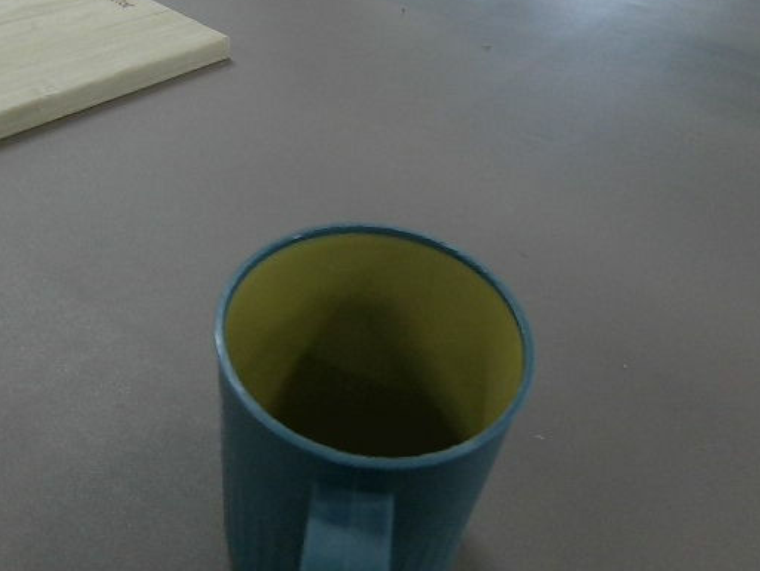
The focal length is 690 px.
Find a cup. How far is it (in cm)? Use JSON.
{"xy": [375, 352], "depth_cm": 22.7}
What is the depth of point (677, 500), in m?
0.256
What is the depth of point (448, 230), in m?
0.373
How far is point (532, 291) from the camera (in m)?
0.341
